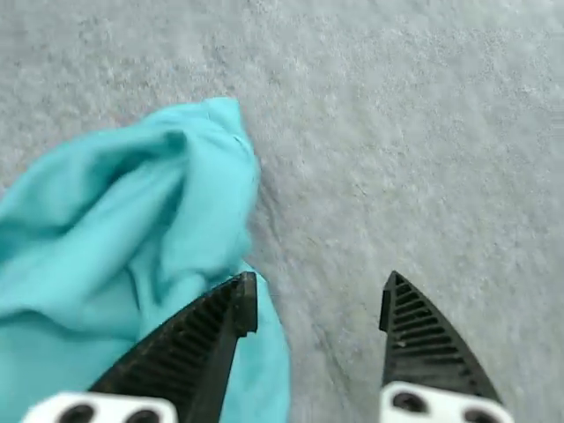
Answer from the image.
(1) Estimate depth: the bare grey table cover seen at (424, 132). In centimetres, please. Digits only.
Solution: 27.6
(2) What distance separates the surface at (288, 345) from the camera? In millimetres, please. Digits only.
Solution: 245
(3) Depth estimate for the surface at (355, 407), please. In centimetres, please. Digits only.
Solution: 25.1
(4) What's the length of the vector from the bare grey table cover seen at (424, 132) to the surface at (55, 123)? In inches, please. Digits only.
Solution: 9.1
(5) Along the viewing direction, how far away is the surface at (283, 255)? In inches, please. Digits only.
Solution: 9.8
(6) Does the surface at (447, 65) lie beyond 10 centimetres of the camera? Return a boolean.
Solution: true
